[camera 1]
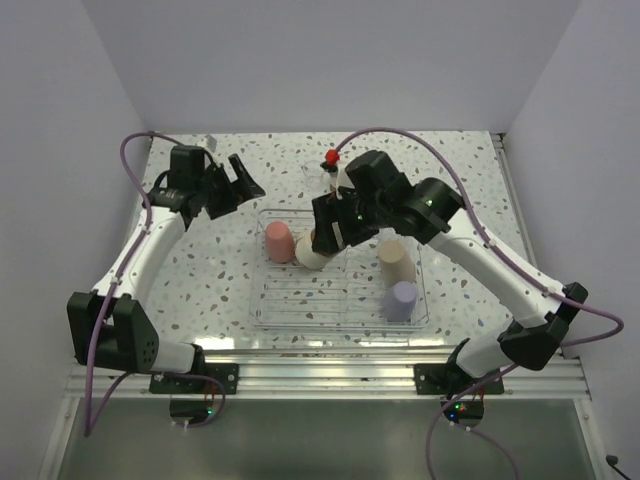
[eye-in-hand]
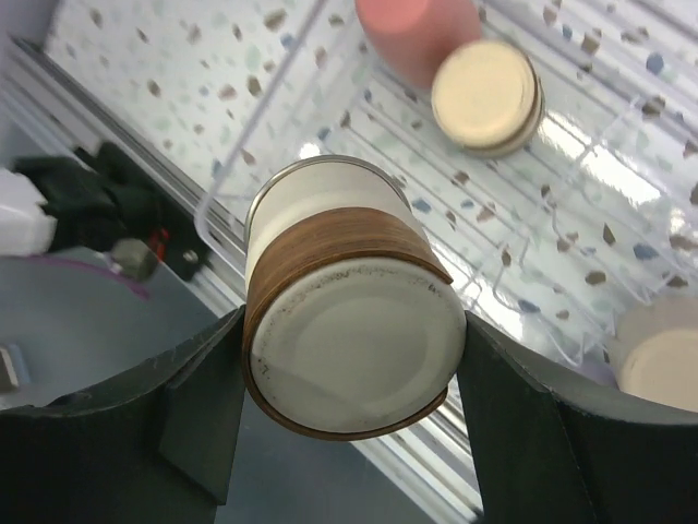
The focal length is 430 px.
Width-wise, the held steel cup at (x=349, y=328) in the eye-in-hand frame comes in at 6.0 cm.
